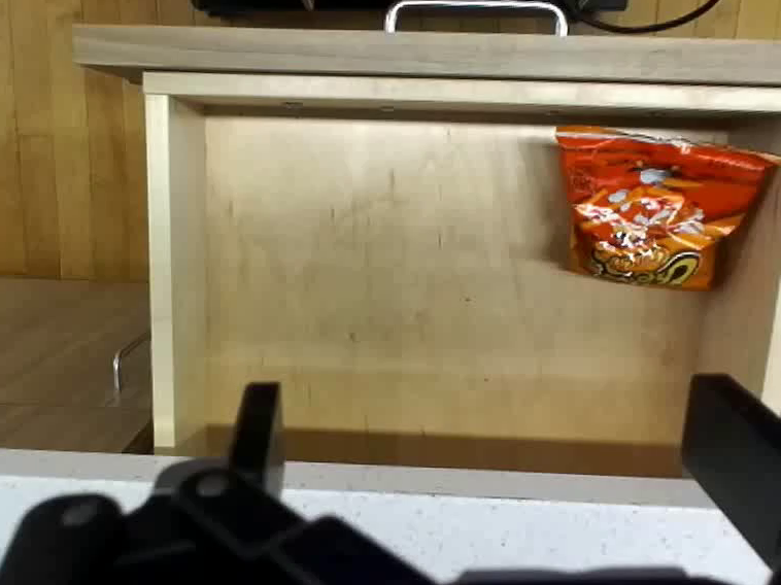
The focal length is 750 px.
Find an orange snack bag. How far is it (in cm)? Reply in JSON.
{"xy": [663, 192], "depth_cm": 44.4}
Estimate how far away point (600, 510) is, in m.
0.382
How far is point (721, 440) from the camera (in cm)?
14.4
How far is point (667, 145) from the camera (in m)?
0.427
